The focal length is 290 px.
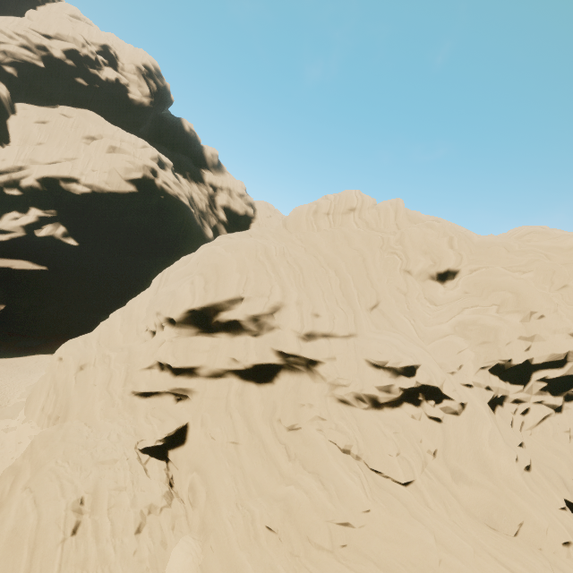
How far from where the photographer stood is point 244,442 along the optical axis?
20359mm

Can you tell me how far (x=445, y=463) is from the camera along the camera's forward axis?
61.7 ft

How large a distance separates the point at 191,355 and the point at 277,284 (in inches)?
357

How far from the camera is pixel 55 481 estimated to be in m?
15.7

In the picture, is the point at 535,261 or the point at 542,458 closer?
the point at 542,458

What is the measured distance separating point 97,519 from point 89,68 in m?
79.2

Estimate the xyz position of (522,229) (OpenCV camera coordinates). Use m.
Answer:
(24.72, -5.96, 30.02)

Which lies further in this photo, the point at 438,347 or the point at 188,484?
the point at 438,347

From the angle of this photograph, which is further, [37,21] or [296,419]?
[37,21]

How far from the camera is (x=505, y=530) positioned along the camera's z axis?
51.2ft

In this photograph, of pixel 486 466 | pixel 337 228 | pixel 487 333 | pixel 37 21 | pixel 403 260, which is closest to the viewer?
pixel 486 466

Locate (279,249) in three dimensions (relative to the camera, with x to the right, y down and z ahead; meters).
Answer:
(-0.61, -3.36, 25.89)

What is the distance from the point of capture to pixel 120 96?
213 ft

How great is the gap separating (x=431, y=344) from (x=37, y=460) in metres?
28.2

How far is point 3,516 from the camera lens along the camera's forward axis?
13.9 m

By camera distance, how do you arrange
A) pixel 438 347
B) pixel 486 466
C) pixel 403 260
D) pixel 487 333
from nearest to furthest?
pixel 486 466 → pixel 487 333 → pixel 438 347 → pixel 403 260

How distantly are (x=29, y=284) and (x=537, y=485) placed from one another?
66.0 m

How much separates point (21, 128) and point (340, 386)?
65.7 metres

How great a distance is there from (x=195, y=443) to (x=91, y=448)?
6.47m

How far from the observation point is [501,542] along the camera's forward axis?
1519cm

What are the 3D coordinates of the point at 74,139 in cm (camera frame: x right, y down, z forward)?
(-3822, -2659, 5172)

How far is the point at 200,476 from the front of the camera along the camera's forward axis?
1833cm

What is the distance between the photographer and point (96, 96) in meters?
61.0
